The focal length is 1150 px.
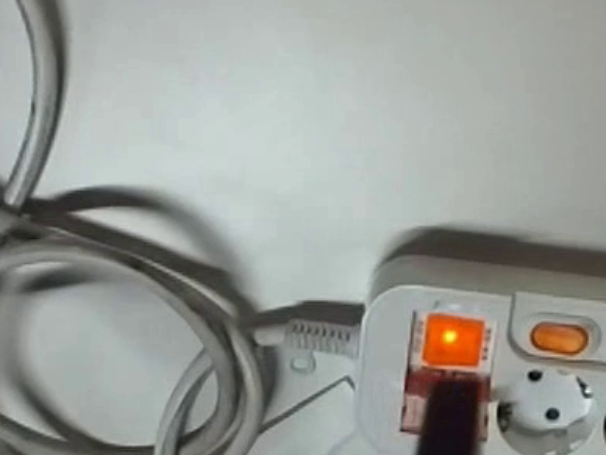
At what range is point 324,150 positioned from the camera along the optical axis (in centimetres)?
44.8

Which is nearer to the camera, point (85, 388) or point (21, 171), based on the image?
point (21, 171)

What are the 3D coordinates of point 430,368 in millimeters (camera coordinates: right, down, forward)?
(49, 54, 439)

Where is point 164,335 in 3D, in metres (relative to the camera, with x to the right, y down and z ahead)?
(-0.054, 0.044, 0.482)

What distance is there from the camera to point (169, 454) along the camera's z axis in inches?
18.89

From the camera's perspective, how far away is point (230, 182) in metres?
0.457

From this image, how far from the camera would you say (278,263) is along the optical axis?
46.6 cm

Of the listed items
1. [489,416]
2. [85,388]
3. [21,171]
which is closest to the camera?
[489,416]

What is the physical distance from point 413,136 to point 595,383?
118 mm

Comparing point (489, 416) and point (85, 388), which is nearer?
point (489, 416)

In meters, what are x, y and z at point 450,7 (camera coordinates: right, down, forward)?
(0.054, -0.080, 0.423)

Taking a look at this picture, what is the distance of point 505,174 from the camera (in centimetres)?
44.1

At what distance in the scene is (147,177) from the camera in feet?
1.511

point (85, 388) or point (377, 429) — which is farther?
point (85, 388)

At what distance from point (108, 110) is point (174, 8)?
0.152 feet

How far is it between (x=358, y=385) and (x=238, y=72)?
12.5 centimetres

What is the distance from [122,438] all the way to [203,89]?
0.154 meters

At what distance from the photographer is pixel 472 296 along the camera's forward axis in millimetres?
424

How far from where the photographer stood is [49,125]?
456mm

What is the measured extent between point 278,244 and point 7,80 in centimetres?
11.4

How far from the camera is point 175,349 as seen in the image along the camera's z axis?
0.483 metres

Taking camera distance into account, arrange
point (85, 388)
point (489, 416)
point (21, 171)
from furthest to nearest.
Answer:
point (85, 388), point (21, 171), point (489, 416)

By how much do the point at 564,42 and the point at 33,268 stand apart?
0.225m
